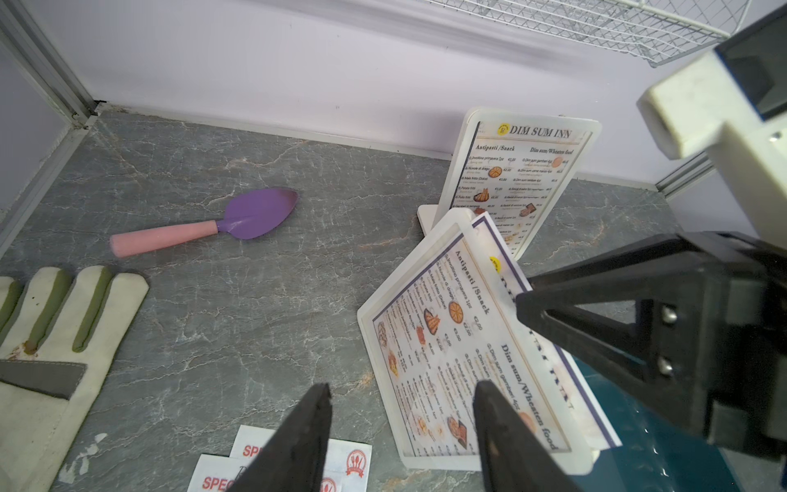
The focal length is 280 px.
The purple trowel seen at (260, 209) lies roughly 375 mm from the fingertips.
The pink handle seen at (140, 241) lies at roughly 323 mm from the camera.
The side of the gripper that the pink handle is on is the left.
